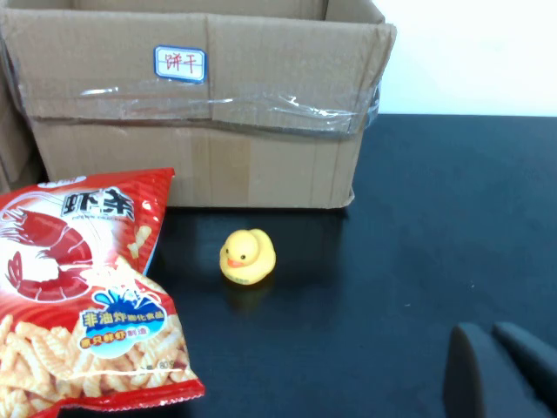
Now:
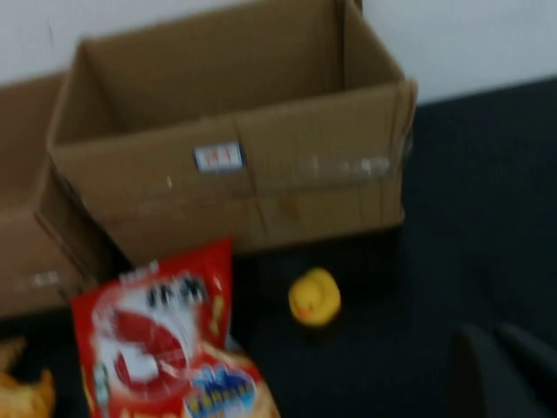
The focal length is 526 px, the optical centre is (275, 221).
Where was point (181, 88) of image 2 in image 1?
hidden
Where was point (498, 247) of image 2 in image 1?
[439, 243]
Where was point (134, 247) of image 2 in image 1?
[60, 164]
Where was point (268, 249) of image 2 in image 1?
[206, 203]
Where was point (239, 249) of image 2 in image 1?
[175, 196]
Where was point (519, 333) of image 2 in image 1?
on the gripper
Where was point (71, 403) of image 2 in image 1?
out of view
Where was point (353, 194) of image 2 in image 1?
[308, 154]
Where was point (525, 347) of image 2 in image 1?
on the gripper
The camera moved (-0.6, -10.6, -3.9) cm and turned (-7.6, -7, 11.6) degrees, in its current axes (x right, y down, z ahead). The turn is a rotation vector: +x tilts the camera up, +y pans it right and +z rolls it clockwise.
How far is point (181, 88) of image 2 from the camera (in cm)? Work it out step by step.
Same point in image 1: hidden, so can't triangulate
Depth by eye ≈ 57.8 cm
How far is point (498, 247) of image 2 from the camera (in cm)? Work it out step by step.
Same point in image 1: (439, 243)
Lens distortion: small
With the camera's turn undone = (439, 243) rotated by (7.6, 7, -11.6) degrees = (508, 131)
Shift in y = 131 - 247 = -116 px
Pixels from centre = 131 - 221 = -90 px
Depth = (focal length * move down - pixels from centre * move ahead) / shift = (526 * (-10.6) - (-90) * (-3.9)) / (-116) = (-5575.6 - 351) / (-116) = -5926.6 / (-116) = 51.1 cm
